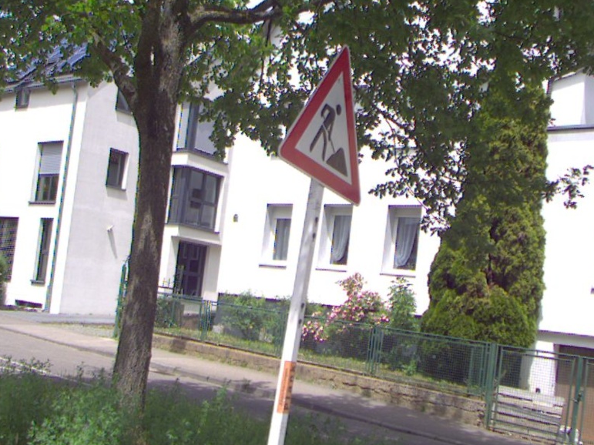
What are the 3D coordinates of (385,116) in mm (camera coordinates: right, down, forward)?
(793, -906, 6963)

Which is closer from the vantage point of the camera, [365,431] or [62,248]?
[365,431]

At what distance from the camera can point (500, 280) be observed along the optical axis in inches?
564

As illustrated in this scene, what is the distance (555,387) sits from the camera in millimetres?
14974

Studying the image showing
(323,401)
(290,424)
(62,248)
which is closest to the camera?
(290,424)

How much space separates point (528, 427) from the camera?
42.4 feet

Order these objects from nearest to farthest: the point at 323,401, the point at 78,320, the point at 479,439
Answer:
1. the point at 479,439
2. the point at 323,401
3. the point at 78,320

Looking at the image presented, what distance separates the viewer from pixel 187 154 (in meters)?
29.7

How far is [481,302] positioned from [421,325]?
11.0ft

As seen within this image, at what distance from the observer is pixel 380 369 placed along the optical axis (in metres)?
15.3

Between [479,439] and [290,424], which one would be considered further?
[479,439]

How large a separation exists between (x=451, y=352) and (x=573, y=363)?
2584 millimetres

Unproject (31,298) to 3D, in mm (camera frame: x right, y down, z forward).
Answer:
(-9841, 2702, 27846)

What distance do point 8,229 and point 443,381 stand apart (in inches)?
836

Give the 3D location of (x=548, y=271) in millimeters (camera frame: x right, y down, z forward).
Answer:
(4979, 953, 15133)

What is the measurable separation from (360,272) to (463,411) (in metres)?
5.86

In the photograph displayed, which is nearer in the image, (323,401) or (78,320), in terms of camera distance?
(323,401)

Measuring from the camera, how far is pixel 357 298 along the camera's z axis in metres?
17.0

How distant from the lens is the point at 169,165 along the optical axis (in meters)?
6.62

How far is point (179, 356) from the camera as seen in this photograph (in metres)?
17.5

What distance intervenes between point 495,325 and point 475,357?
843 mm

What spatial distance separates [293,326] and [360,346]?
178 centimetres

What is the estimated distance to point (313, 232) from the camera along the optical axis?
64.6ft
